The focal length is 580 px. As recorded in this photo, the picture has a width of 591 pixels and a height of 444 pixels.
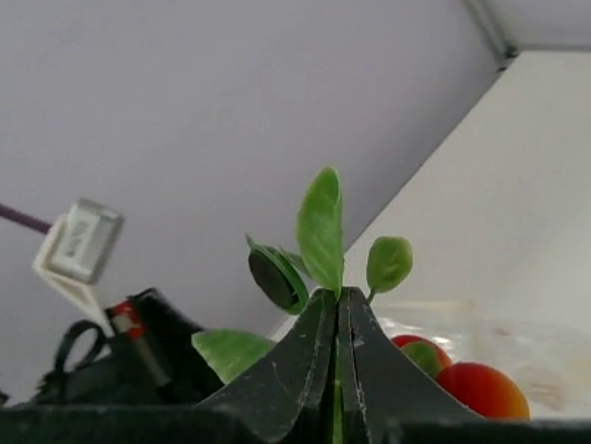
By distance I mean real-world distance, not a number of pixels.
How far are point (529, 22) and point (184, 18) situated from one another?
49.5 centimetres

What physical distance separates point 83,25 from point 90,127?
0.372ft

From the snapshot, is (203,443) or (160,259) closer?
(203,443)

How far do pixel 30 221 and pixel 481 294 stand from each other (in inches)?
20.48

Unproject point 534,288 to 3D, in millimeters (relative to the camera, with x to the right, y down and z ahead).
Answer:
(236, 66, 549)

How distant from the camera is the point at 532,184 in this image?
0.65 meters

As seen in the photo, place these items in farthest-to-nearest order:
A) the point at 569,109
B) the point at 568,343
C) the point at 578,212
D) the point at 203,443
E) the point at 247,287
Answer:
the point at 247,287 > the point at 569,109 > the point at 578,212 > the point at 568,343 > the point at 203,443

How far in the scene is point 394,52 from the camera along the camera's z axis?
83.4 centimetres

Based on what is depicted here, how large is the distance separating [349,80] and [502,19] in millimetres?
272

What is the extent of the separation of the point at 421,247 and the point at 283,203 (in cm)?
21.9

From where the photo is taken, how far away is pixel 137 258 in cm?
76.0

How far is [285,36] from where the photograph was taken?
0.76 m

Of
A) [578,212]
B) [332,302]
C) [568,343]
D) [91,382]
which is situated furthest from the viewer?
[578,212]

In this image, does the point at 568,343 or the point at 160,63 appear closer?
the point at 568,343

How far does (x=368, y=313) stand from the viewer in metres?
0.12

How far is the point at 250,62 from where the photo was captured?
75.4cm

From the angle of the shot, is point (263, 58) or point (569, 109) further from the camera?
point (263, 58)

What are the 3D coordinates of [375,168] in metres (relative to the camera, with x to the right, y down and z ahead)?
(0.123, -0.082, 0.871)

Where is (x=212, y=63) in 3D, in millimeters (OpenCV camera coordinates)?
(-103, -199, 736)

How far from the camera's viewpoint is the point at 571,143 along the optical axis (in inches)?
25.52

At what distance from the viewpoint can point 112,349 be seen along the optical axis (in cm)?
30.9

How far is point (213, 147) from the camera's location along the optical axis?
76.4cm

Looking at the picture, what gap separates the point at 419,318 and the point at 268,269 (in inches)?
19.31
